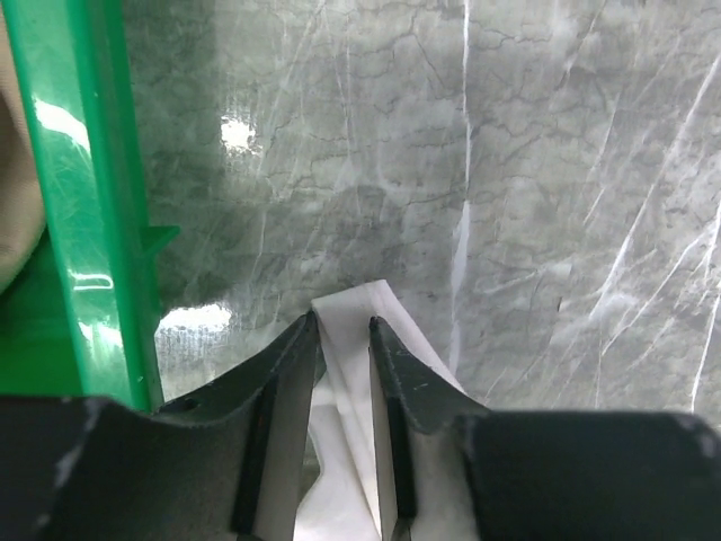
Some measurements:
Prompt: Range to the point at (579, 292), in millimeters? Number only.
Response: 164

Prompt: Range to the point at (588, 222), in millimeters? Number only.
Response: 156

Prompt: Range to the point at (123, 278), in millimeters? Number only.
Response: 79

